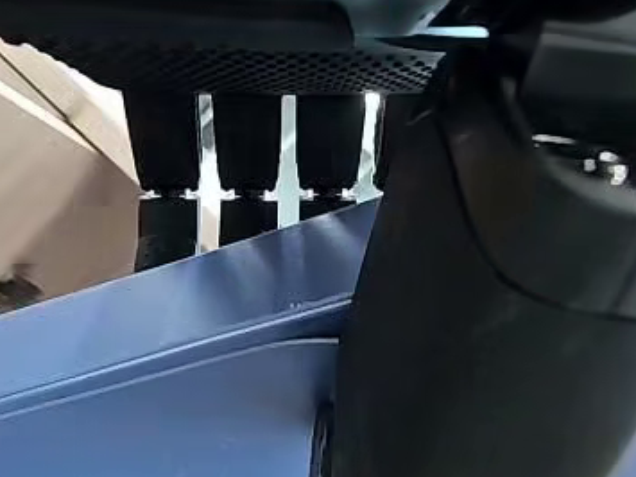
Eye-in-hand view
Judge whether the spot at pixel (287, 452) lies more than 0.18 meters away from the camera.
No

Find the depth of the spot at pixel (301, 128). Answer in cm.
13.6

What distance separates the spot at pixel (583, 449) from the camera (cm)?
6.7

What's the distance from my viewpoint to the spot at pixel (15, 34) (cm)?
6.1

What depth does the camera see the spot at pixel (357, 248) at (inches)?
4.0

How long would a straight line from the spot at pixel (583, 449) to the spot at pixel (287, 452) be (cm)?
5.6

